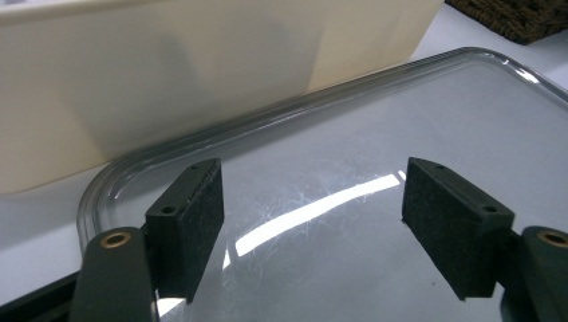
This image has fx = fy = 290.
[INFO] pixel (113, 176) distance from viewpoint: 13.4 centimeters
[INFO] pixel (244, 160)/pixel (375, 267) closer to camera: pixel (375, 267)
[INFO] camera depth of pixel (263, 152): 15.5 centimeters
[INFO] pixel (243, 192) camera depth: 13.9 centimeters
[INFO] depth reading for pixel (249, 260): 12.1 centimeters
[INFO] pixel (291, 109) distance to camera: 17.2 centimeters
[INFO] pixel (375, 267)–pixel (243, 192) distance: 6.8 centimeters
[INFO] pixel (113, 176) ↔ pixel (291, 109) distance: 9.9 centimeters
